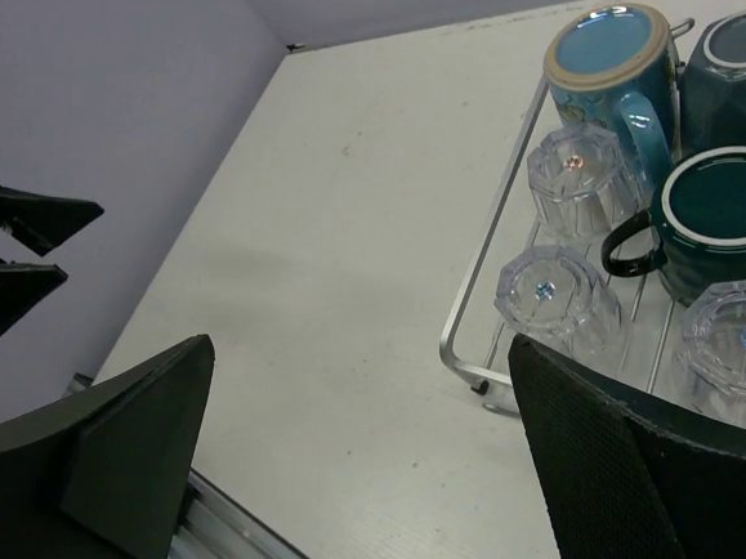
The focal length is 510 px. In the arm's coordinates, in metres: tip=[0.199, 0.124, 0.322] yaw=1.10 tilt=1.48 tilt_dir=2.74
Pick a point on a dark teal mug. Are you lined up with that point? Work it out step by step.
Dark teal mug: at (706, 211)
Spot straight below the gripper: (599, 480)
Gap right in the picture ≈ 0.117 m
Gap up in the picture ≈ 0.122 m
Picture right, in the arm's axes = (cos(yaw), sin(yaw)) = (cos(1.10), sin(1.10)) = (0.454, 0.891)
Picture up, in the arm's axes = (-sin(yaw), cos(yaw)) = (-0.891, 0.454)
Move = gap right × picture right + gap up × picture up = 0.117 × (0.454, 0.891) + 0.122 × (-0.891, 0.454) = (-0.056, 0.160) m
Goal = tip + move = (0.199, 0.124) + (-0.056, 0.160) = (0.143, 0.284) m
Length of the move = √((-0.056)² + 0.160²) = 0.170 m
Lined up (within 0.02 m)? 0.170 ≥ 0.02, so no
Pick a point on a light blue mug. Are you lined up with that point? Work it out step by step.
Light blue mug: at (612, 62)
Spot straight below the gripper: (599, 480)
Gap right in the picture ≈ 0.100 m
Gap up in the picture ≈ 0.243 m
Picture right, in the arm's axes = (cos(yaw), sin(yaw)) = (cos(1.10), sin(1.10)) = (0.454, 0.891)
Picture up, in the arm's axes = (-sin(yaw), cos(yaw)) = (-0.891, 0.454)
Move = gap right × picture right + gap up × picture up = 0.100 × (0.454, 0.891) + 0.243 × (-0.891, 0.454) = (-0.171, 0.199) m
Goal = tip + move = (0.199, 0.124) + (-0.171, 0.199) = (0.028, 0.323) m
Length of the move = √((-0.171)² + 0.199²) = 0.262 m
Lined up (within 0.02 m)? 0.262 ≥ 0.02, so no
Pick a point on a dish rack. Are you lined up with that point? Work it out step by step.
Dish rack: at (652, 311)
Spot straight below the gripper: (599, 480)
Gap right in the picture ≈ 0.071 m
Gap up in the picture ≈ 0.123 m
Picture right, in the arm's axes = (cos(yaw), sin(yaw)) = (cos(1.10), sin(1.10)) = (0.454, 0.891)
Picture up, in the arm's axes = (-sin(yaw), cos(yaw)) = (-0.891, 0.454)
Move = gap right × picture right + gap up × picture up = 0.071 × (0.454, 0.891) + 0.123 × (-0.891, 0.454) = (-0.077, 0.119) m
Goal = tip + move = (0.199, 0.124) + (-0.077, 0.119) = (0.122, 0.243) m
Length of the move = √((-0.077)² + 0.119²) = 0.142 m
Lined up (within 0.02 m)? 0.142 ≥ 0.02, so no
